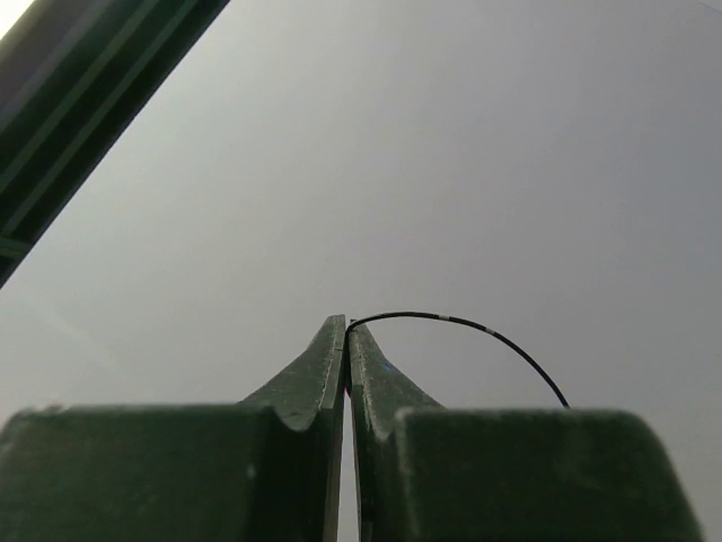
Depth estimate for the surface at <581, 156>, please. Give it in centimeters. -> around 54.5 centimeters
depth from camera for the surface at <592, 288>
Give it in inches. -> around 20.3 inches
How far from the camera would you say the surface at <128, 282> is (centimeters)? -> around 58.1 centimeters
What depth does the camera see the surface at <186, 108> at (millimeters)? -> around 626 millimeters
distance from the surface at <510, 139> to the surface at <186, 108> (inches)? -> around 17.6 inches
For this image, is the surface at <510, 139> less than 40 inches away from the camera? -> yep
